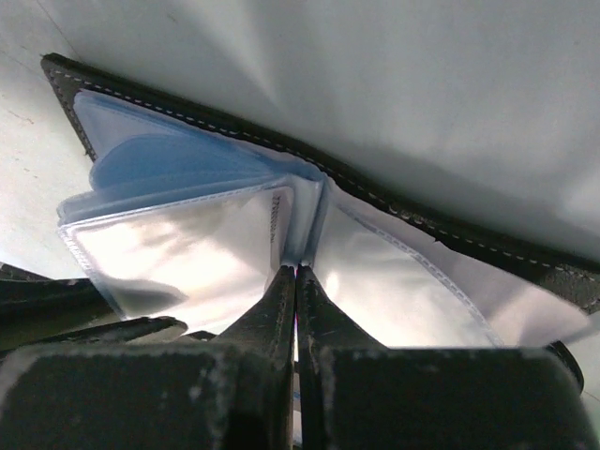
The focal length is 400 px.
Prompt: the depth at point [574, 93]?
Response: 66 mm.

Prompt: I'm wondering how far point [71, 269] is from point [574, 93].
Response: 339 mm.

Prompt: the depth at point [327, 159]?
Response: 100 mm.

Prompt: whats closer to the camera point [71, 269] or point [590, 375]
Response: Point [590, 375].

